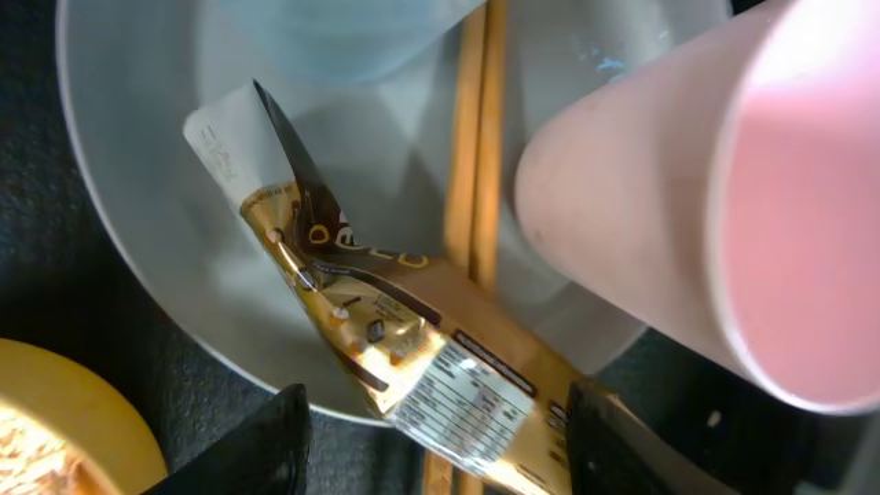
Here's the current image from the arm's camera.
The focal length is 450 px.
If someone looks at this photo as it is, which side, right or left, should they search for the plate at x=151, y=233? Left
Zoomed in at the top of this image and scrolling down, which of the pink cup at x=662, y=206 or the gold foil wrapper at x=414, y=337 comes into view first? The pink cup
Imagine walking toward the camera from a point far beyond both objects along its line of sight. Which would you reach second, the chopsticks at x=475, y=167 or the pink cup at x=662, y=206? The pink cup
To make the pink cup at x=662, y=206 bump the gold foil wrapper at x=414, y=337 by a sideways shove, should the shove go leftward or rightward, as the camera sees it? Leftward
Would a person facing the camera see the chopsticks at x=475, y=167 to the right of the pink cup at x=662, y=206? Yes
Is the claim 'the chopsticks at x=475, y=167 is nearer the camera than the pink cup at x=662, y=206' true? No
